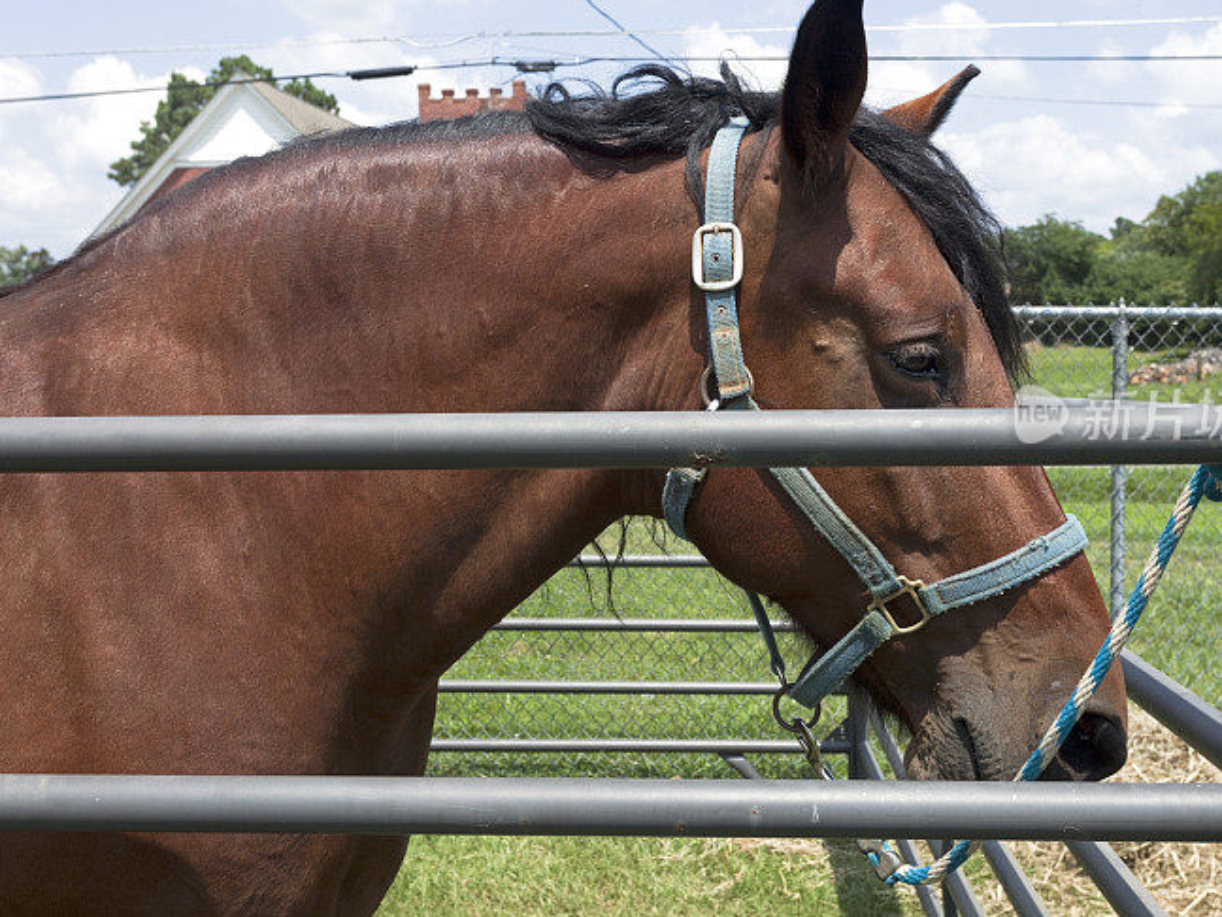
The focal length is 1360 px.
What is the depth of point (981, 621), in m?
1.535
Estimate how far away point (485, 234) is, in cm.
167.6
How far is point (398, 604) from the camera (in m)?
1.641
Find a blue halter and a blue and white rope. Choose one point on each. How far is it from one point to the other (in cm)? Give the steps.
Blue halter: pixel (804, 485), depth ≈ 152.5 cm
Blue and white rope: pixel (1138, 600), depth ≈ 126.2 cm
Offset across the image ≈ 29.9 cm
Depth offset = 152.5 - 126.2 = 26.3 cm
Straight-line distance = √(offset across the image² + depth offset²) = √(29.9² + 26.3²) = 39.8 cm
